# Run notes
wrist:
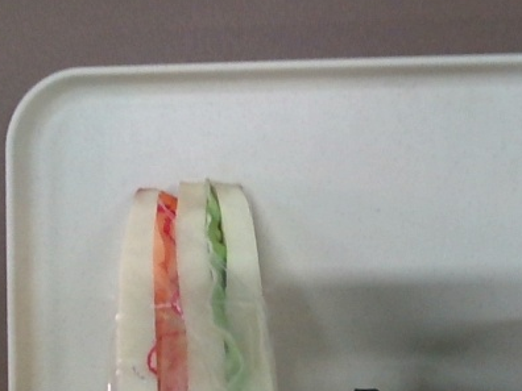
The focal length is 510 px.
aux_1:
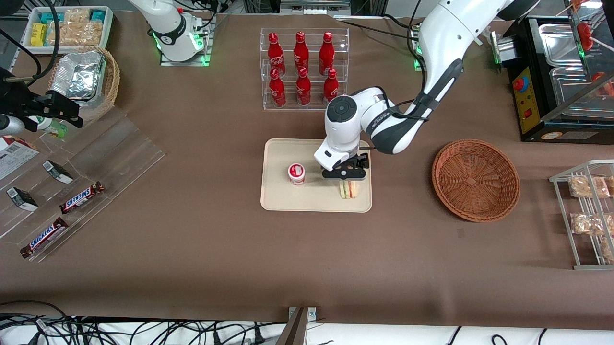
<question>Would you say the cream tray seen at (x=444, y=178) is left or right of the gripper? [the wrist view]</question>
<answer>Right</answer>
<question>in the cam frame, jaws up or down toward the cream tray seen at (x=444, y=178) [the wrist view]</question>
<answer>Up</answer>
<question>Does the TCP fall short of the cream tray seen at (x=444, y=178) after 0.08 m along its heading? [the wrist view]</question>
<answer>No</answer>
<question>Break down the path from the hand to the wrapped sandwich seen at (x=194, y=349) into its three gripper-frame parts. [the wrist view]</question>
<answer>Left: 0.001 m, up: 0.013 m, back: 0.009 m</answer>
